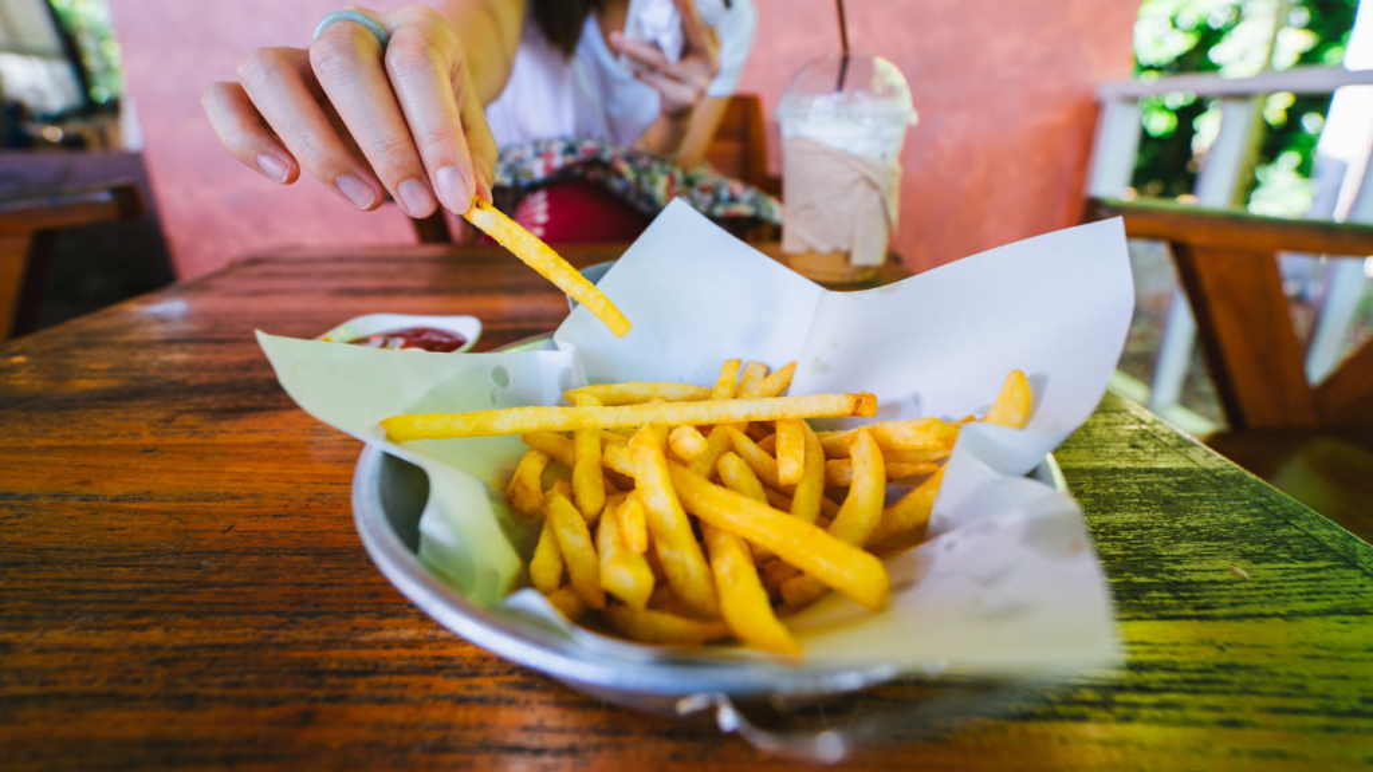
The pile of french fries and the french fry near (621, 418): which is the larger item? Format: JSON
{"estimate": "pile of french fries"}
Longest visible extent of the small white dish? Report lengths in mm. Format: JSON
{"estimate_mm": 77}
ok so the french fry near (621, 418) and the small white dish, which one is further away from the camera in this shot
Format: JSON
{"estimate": "small white dish"}
